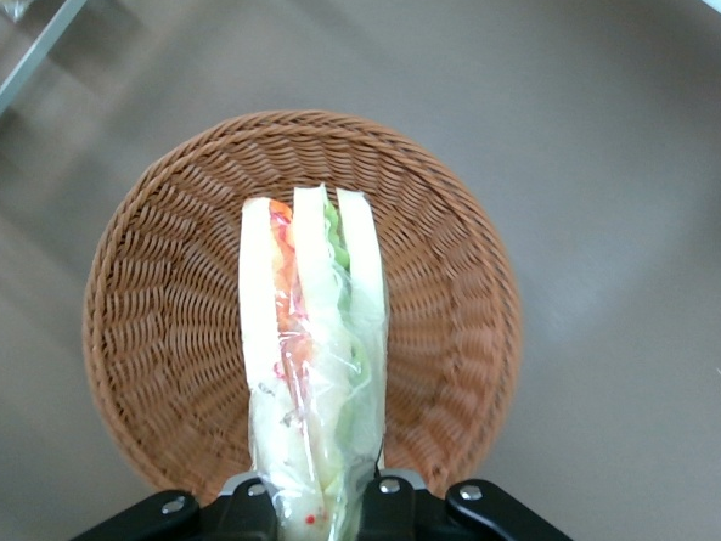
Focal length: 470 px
Let me know the depth of the basket seen at (451, 294). (Unit: centimeters)
about 35.2 cm

Let me know the depth of the sandwich seen at (310, 342). (Unit: centimeters)
about 13.1 cm

Let me know the depth of the surface at (578, 294). (Unit: centimeters)
about 35.8 cm

Let me know the depth of the surface at (603, 208). (Unit: centimeters)
about 35.6 cm

Let me know the depth of the surface at (386, 218). (Unit: centimeters)
about 35.1 cm

Let me know the depth of the surface at (676, 279). (Unit: centimeters)
about 35.5 cm

Let me know the depth of the surface at (398, 275). (Unit: centimeters)
about 34.8 cm

Tell me how far into the scene the surface at (112, 304) sits, measured from the camera. (Unit: centimeters)
about 32.6 cm

